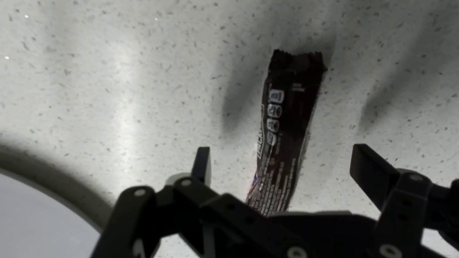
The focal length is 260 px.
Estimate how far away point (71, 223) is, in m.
0.212
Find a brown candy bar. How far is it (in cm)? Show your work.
Location: (287, 125)
Edges: (260, 125), (305, 137)
Size in the image = sqrt((305 - 260)^2 + (137 - 125)^2) = 47 px
Physical size: about 2.8 cm
Depth = focal length * physical size / size in the image = 260 * 2.8 / 47 = 15.5 cm
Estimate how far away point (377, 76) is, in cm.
16.4
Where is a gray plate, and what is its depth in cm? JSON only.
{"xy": [36, 218], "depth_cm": 21.1}
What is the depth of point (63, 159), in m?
0.190
